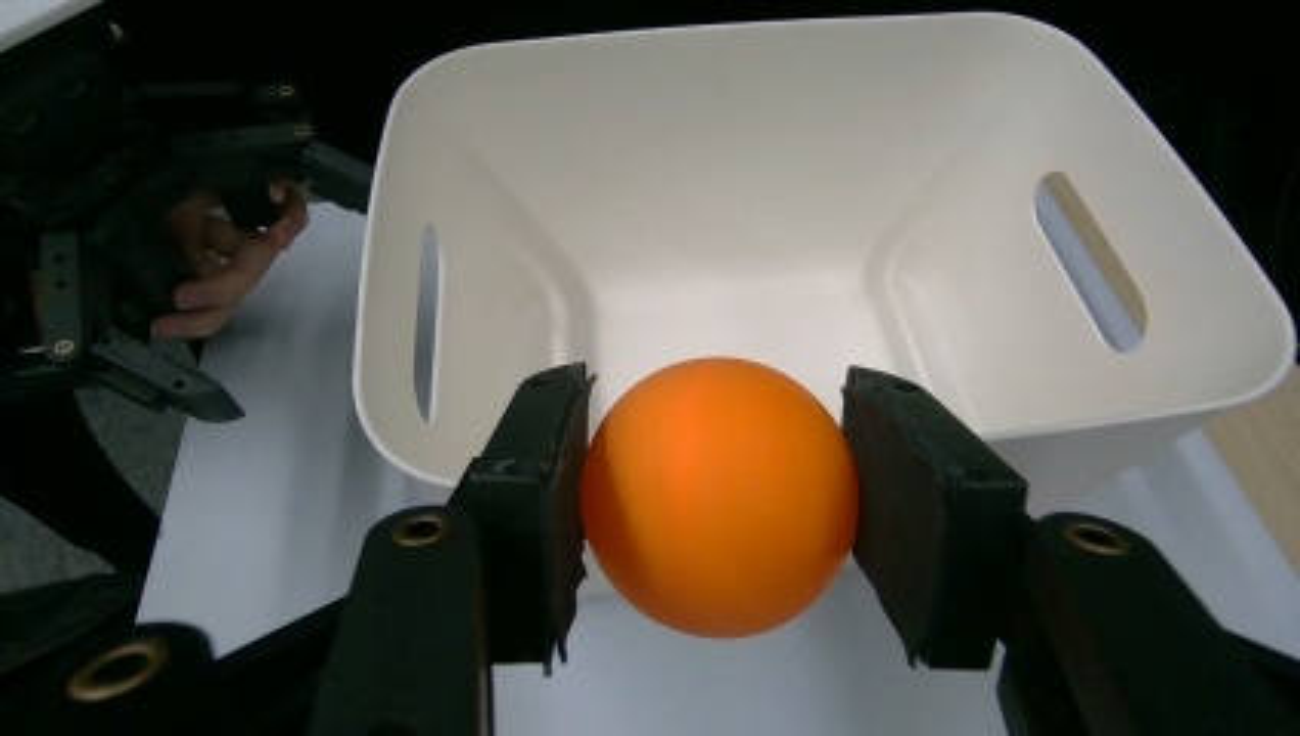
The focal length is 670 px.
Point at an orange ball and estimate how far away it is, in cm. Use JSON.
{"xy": [718, 495], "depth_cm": 8.4}
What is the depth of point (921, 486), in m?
0.07
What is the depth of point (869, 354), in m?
0.35
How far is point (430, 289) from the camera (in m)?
0.37
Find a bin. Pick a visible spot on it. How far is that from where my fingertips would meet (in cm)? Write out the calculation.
Where the fingertips would meet: at (701, 419), depth ~ 11.2 cm
Bin: at (921, 185), depth ~ 33.0 cm
Forward = object depth - fingertip depth = 33.0 - 11.2 = 21.8 cm
Right of the fingertips ~ 12.7 cm
Down from the fingertips ~ -10.0 cm
Total distance = sqrt(forward**2 + right**2 + down**2) = sqrt(21.8**2 + 12.7**2 + (-10.0)**2) = 27.1 cm
